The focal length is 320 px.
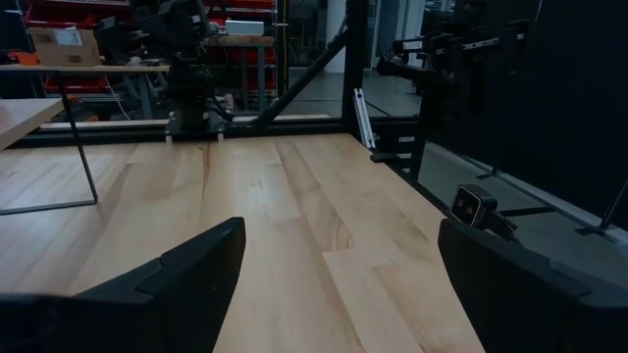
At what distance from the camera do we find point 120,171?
1.791 feet

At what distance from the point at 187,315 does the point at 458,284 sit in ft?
0.249

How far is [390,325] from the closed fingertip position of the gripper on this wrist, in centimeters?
20.9

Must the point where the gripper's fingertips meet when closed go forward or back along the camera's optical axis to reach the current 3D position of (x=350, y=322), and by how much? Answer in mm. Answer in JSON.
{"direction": "forward", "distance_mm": 171}

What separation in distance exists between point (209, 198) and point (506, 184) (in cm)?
280.5

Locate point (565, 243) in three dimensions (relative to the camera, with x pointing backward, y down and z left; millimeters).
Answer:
(-1890, 387, -1501)

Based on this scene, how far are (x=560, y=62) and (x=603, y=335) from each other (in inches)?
114.95

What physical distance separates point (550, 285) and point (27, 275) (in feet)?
1.406

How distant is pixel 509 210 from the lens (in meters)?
2.229

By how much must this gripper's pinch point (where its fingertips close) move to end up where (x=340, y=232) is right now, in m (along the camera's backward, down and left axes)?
(-0.296, 0.049, -0.021)

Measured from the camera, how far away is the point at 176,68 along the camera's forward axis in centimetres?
63.3

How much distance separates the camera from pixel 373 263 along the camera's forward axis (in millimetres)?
354

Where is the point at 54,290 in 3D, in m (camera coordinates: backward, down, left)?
(-0.299, 0.106, 0.249)

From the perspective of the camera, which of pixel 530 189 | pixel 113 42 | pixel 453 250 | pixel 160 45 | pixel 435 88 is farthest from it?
pixel 530 189

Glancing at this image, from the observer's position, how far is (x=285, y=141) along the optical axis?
0.719 metres

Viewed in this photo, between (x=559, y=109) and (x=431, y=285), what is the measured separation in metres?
2.672

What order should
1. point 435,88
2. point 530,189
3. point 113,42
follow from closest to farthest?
point 113,42
point 435,88
point 530,189

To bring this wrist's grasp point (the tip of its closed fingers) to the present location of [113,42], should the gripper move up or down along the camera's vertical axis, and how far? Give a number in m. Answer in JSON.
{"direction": "up", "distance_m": 0.221}

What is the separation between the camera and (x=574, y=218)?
2161 millimetres

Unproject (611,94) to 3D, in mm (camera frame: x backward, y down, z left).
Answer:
(-2019, -545, -1898)

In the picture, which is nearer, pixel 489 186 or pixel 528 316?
pixel 528 316

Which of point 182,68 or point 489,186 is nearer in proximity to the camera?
point 182,68

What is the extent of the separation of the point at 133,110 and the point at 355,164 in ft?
10.446

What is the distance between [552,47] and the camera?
2.290 m

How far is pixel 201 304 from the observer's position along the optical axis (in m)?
0.075

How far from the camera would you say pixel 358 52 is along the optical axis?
27.87 inches

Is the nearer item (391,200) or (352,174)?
(391,200)
